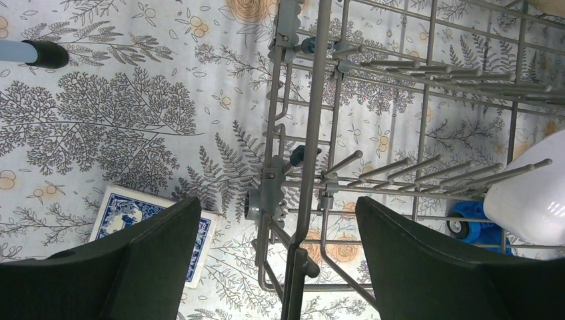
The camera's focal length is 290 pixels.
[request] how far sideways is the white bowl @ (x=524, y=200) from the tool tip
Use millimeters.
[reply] 188 millimetres right, roughly.
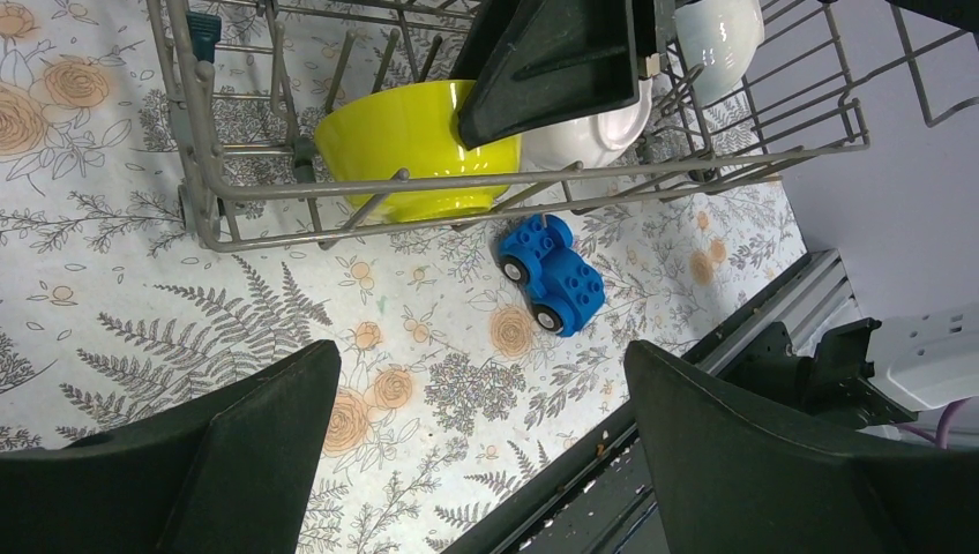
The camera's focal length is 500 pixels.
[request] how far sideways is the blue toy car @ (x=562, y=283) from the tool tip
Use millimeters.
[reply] 56 millimetres right, roughly.
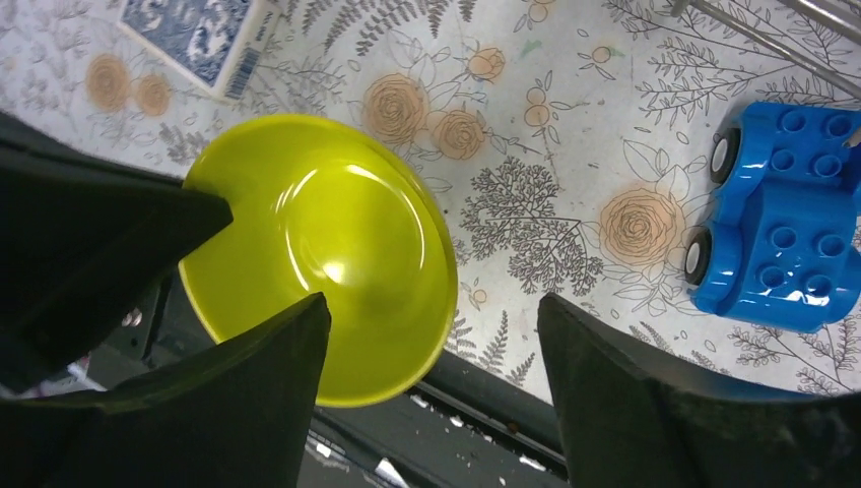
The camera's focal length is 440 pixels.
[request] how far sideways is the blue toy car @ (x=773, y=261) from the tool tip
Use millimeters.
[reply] 137 millimetres right, roughly.
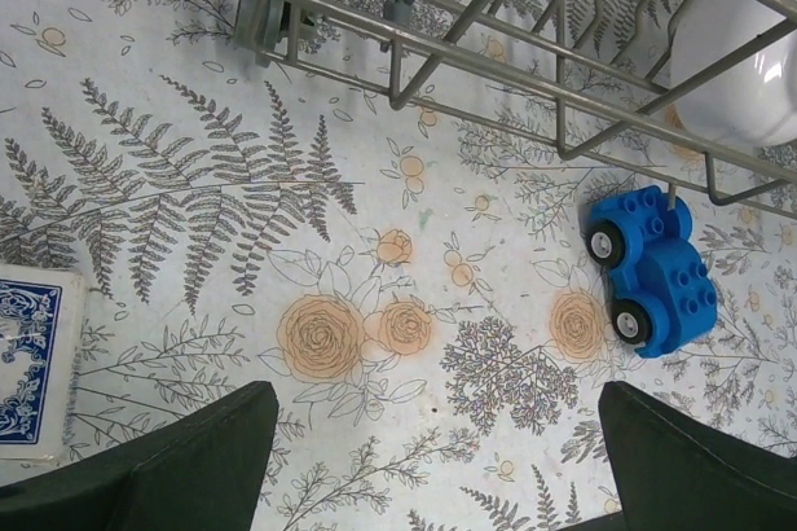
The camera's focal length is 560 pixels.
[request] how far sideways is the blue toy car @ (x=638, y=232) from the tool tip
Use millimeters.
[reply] 106 millimetres right, roughly.
